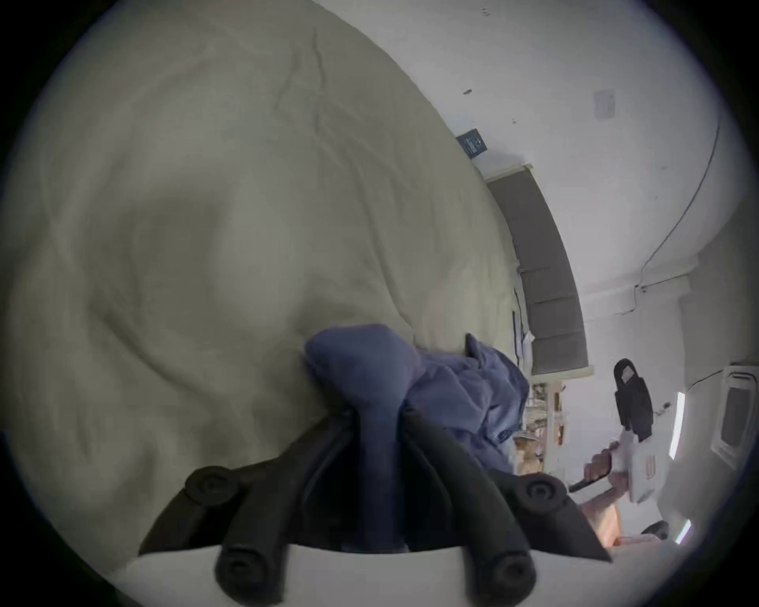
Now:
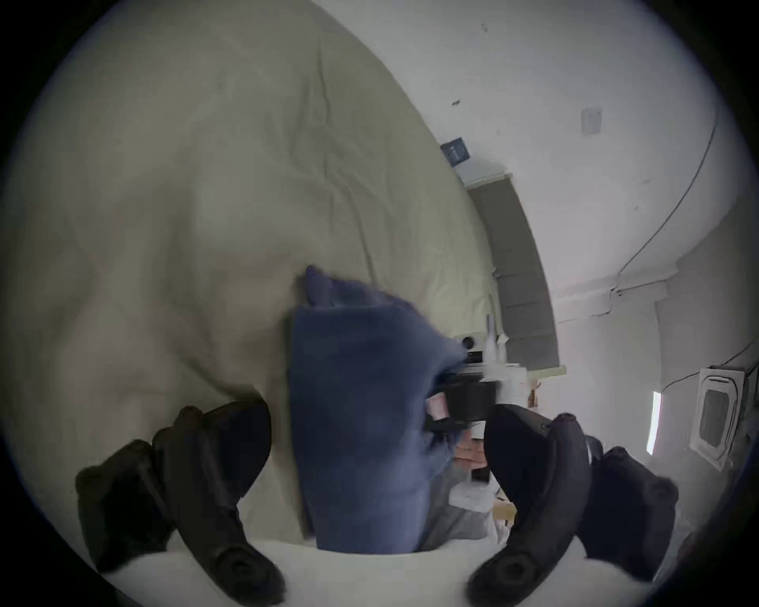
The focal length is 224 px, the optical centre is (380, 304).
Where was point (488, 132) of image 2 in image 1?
[503, 123]
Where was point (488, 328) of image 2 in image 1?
[514, 326]
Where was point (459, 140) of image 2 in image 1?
[474, 131]
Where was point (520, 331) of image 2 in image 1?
[547, 329]
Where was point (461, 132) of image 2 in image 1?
[476, 124]
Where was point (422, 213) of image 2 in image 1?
[438, 193]
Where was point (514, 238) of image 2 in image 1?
[537, 231]
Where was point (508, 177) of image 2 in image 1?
[527, 168]
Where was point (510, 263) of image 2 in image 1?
[534, 257]
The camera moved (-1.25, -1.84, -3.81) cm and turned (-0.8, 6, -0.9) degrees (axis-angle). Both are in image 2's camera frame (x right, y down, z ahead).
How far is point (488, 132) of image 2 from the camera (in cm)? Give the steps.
Match in image 1: (503, 123)
Lens distortion: too large to triangulate
Depth ≈ 87.8 cm
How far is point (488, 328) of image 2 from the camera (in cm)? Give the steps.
Match in image 1: (514, 326)
Lens distortion: too large to triangulate
Depth ≈ 79.9 cm
